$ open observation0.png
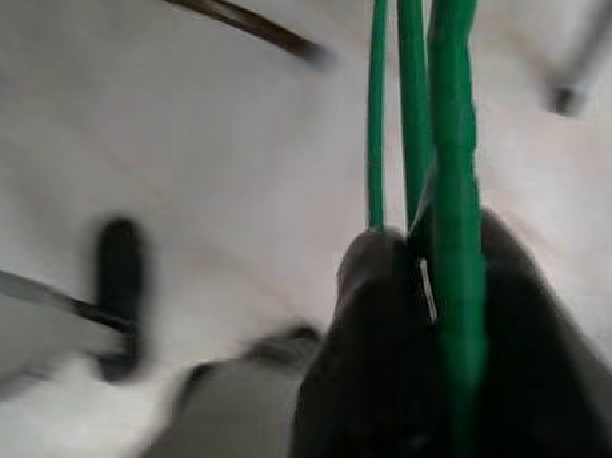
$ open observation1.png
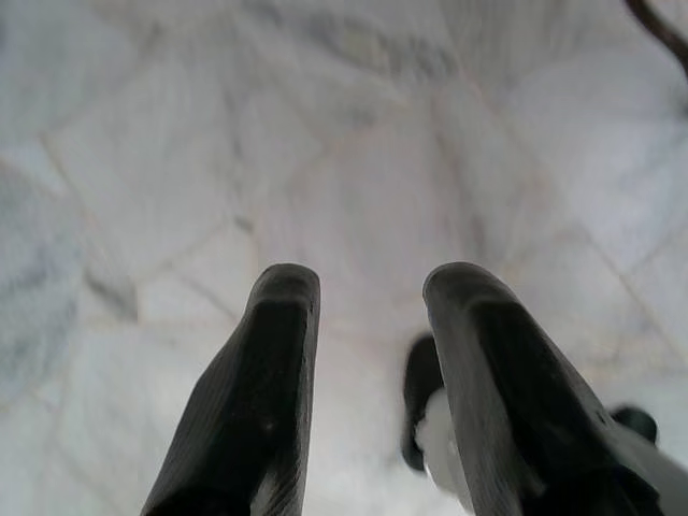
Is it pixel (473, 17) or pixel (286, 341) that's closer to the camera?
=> pixel (286, 341)
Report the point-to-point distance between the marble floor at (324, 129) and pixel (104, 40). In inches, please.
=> ~18.3 in
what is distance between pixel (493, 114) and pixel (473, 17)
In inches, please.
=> ~6.2 in
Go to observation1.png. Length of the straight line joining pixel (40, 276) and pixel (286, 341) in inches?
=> ~30.4 in
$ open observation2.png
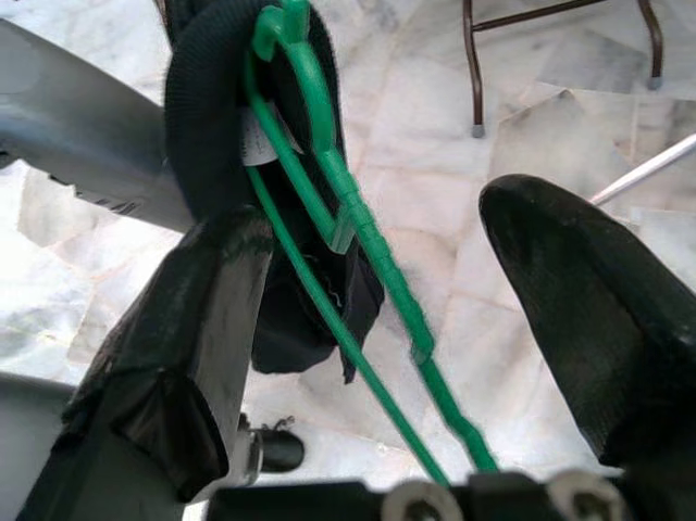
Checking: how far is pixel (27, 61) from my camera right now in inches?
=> ~9.6 in
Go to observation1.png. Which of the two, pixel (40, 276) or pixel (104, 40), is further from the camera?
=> pixel (104, 40)
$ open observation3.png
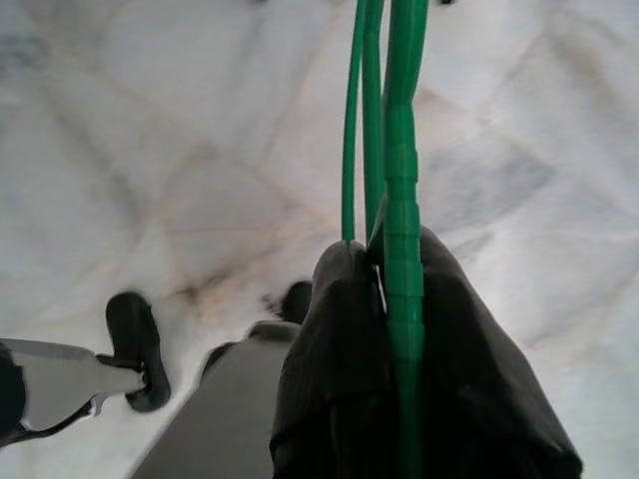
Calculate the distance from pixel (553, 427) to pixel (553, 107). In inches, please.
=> ~26.0 in
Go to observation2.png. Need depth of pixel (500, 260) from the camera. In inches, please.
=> ~3.8 in
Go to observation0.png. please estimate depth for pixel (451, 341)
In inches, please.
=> ~2.4 in
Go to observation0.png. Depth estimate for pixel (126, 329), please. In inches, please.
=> ~25.6 in
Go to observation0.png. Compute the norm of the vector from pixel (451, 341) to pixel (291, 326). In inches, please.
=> ~22.7 in
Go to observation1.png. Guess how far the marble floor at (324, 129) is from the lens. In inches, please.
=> ~26.1 in
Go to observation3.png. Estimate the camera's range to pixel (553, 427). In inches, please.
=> ~2.2 in
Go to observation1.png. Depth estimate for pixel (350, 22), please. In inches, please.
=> ~26.6 in
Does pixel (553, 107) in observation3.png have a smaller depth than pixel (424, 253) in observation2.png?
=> yes
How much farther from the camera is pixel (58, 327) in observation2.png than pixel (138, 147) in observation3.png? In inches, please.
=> 10.6 in
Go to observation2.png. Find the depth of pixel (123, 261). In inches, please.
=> ~37.2 in
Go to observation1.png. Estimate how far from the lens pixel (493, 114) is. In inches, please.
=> ~25.8 in
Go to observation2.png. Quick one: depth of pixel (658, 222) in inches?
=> ~35.7 in
